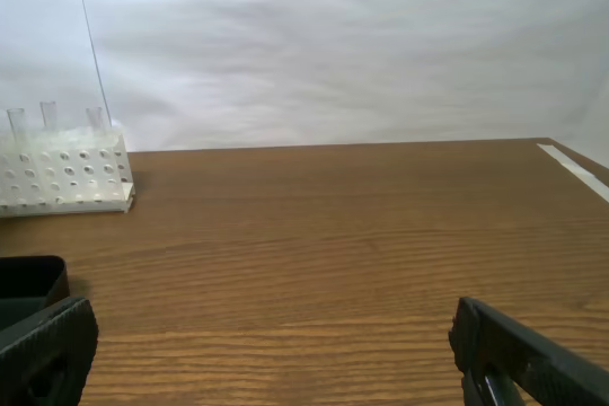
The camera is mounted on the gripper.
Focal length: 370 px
* **tool tip to the white perforated plastic rack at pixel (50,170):** 42 centimetres
